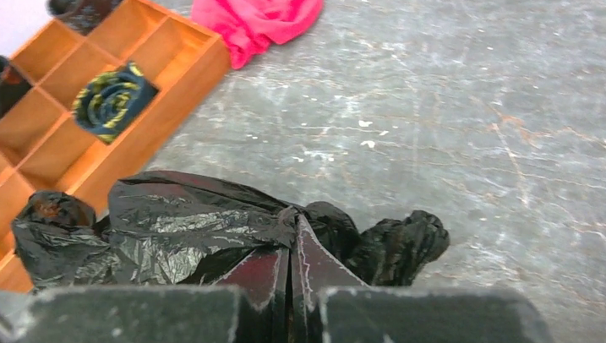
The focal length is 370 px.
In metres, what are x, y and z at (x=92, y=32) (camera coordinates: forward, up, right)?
(0.463, 0.178, -0.270)

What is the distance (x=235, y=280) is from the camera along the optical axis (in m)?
0.082

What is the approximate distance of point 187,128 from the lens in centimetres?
42.2

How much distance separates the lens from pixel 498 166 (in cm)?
32.9

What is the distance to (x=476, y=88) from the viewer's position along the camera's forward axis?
1.208 feet

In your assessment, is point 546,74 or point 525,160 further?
point 546,74

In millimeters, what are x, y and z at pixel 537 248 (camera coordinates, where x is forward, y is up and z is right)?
(294, -62, 189)

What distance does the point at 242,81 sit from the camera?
436 millimetres

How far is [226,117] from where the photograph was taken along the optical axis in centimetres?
41.7

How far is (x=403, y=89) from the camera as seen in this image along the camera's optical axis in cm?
38.4

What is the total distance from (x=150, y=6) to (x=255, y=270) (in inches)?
18.85

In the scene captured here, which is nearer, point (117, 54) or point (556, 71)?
point (556, 71)

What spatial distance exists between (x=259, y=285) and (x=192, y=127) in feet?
1.216

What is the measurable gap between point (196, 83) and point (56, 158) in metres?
0.186

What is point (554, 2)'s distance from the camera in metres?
0.393

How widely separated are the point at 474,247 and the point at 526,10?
0.270 m

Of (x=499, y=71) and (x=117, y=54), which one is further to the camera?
(x=117, y=54)
